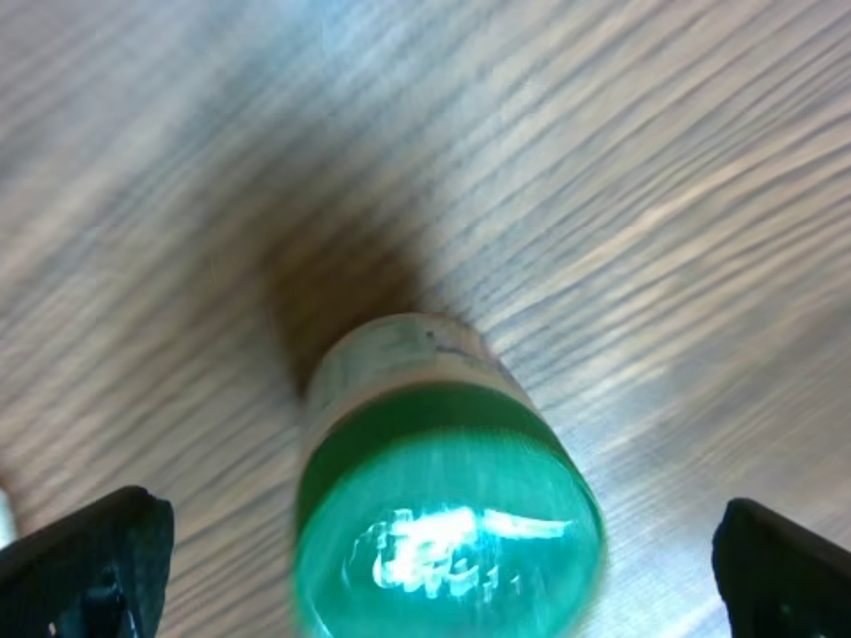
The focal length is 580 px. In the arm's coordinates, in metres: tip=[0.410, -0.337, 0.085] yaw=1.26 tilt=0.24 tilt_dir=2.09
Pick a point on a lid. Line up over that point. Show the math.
Lid: at (445, 488)
Where the gripper would land: (420, 481)
Offset right in the picture ≈ 0.005 m
Offset up in the picture ≈ -0.002 m
Picture right, in the arm's axes = (cos(yaw), sin(yaw)) = (cos(1.26), sin(1.26)) = (0.306, 0.952)
Picture up, in the arm's axes = (-sin(yaw), cos(yaw)) = (-0.952, 0.306)
Move = offset right · picture right + offset up · picture up = 0.005 · (0.306, 0.952) + (-0.002) · (-0.952, 0.306) = (0.003, 0.004) m
Goal = tip + move = (0.410, -0.337) + (0.003, 0.004) = (0.413, -0.333) m
Distance to move = √(0.003² + 0.004²) = 0.005 m
Lined up to begin with (within 0.02 m)? 0.005 < 0.02, so yes
